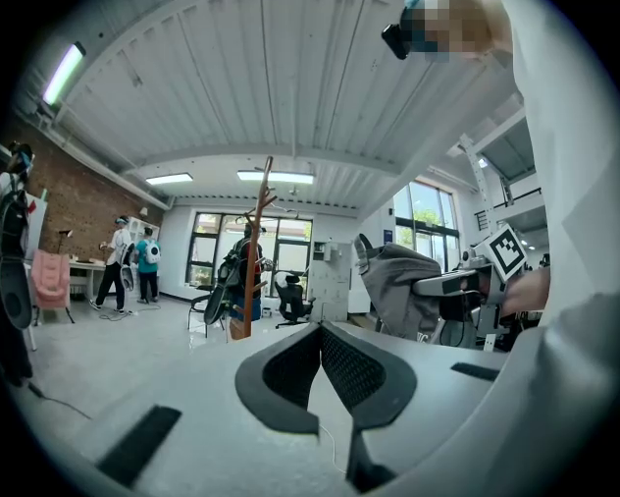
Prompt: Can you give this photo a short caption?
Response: Gripper's view of a busy workshop

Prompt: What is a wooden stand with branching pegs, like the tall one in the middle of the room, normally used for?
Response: It is normally used for hanging up coats, bags and similar things.

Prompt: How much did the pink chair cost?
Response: The photo can't show what the pink chair cost.

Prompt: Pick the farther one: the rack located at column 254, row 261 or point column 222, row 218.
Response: point column 222, row 218

